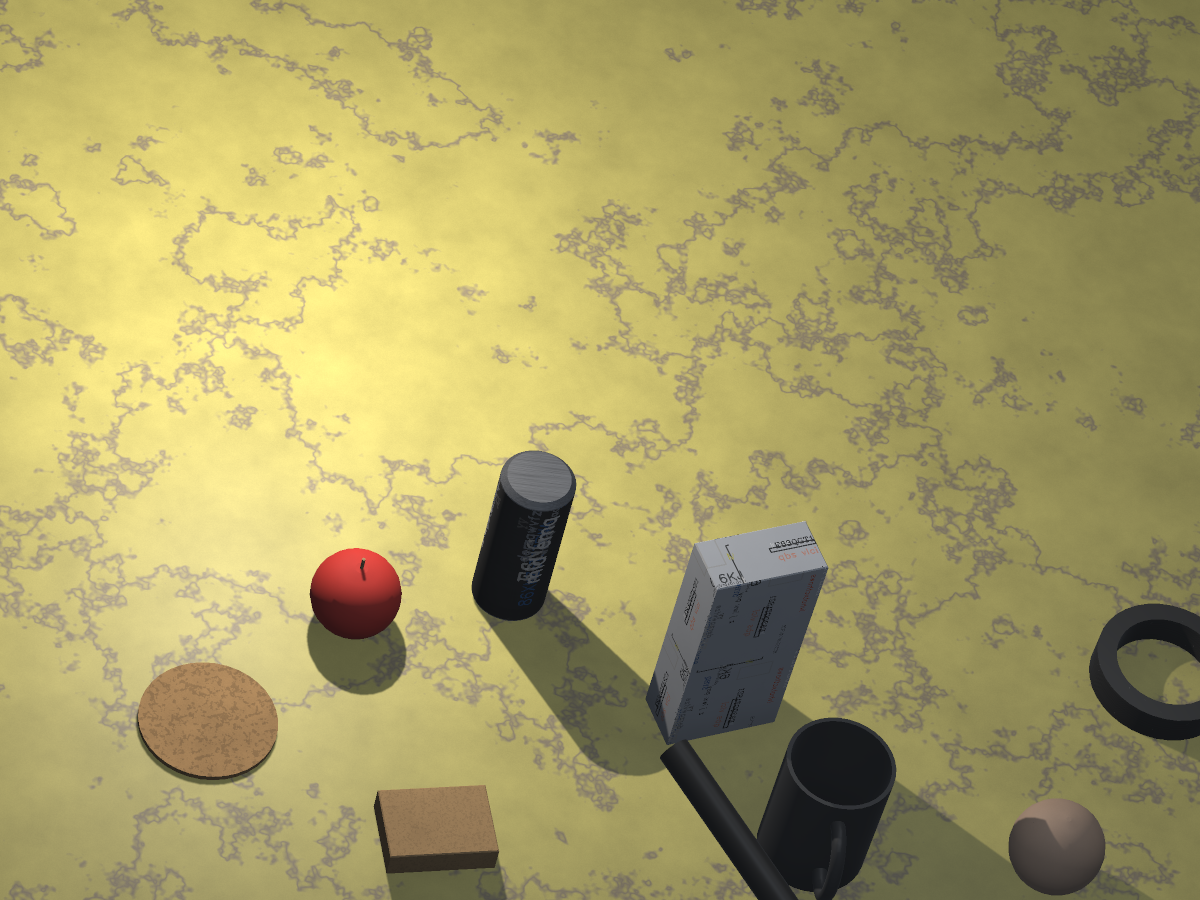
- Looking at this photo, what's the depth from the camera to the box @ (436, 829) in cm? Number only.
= 334
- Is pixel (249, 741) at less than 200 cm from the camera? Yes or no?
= no
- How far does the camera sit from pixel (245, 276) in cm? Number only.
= 365
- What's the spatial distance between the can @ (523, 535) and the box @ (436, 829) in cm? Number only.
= 22
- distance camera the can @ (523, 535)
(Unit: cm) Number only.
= 341
